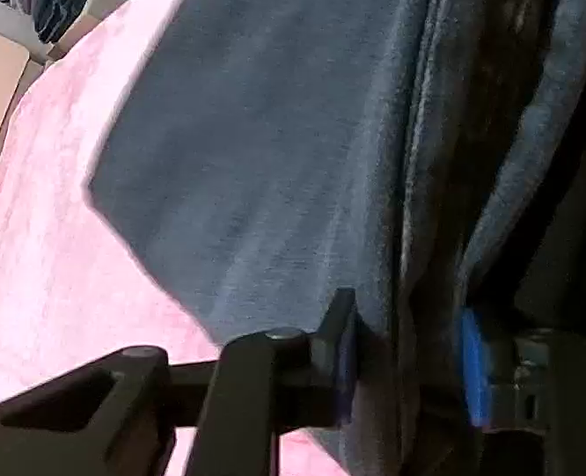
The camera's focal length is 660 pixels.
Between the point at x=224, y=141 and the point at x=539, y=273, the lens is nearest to the point at x=539, y=273.
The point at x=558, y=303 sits 17.3 cm from the camera.
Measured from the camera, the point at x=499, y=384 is 10.0 cm away.
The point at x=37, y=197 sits 85.3 cm from the camera.
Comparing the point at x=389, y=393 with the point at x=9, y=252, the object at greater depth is the point at x=9, y=252.
